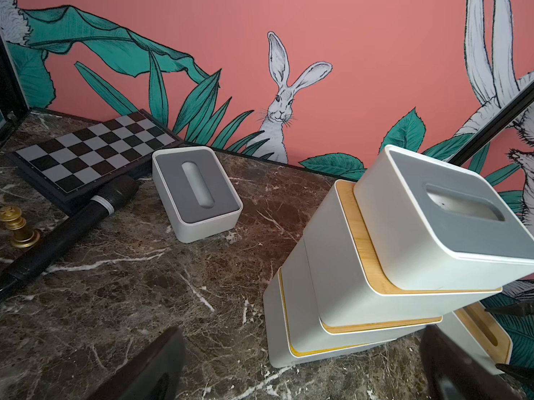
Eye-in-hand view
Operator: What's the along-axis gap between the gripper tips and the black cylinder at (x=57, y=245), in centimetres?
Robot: 22.2 cm.
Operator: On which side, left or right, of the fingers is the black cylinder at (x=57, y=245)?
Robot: Left.
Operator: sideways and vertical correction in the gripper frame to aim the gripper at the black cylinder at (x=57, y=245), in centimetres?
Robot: Left by 34.9 cm, then down by 12.3 cm.
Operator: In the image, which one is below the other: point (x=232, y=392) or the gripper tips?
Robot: Point (x=232, y=392).
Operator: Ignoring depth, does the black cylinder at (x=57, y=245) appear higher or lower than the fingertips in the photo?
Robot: Higher.
